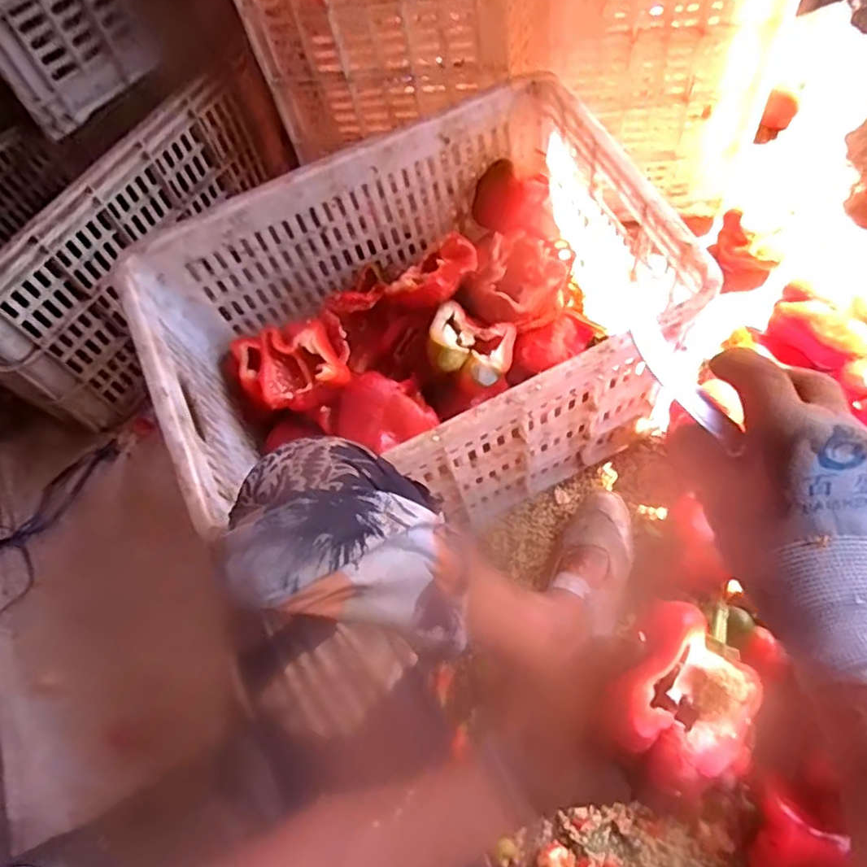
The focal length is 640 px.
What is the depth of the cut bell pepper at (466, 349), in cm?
74.2
